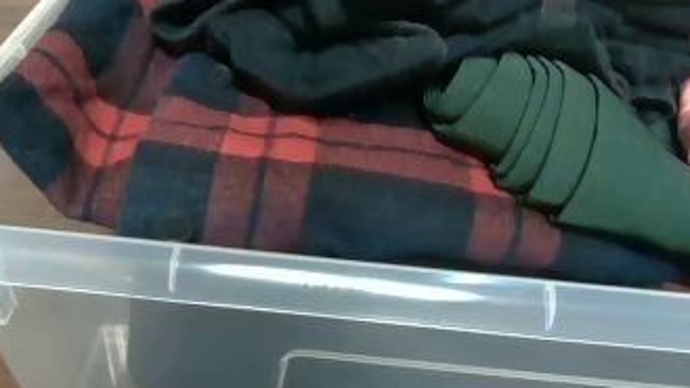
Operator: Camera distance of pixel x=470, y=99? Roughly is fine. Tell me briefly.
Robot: 22 centimeters, roughly.
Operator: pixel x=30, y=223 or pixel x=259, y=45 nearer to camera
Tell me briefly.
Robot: Pixel x=30, y=223, by the look of it.
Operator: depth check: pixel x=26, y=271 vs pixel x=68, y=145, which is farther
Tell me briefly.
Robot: Pixel x=68, y=145 is more distant.
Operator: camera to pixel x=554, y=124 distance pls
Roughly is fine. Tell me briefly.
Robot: I'd estimate 21 centimeters.
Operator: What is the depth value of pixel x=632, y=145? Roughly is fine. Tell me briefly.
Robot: Roughly 21 centimeters.
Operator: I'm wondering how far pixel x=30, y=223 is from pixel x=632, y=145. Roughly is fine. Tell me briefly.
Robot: It's about 18 centimeters.
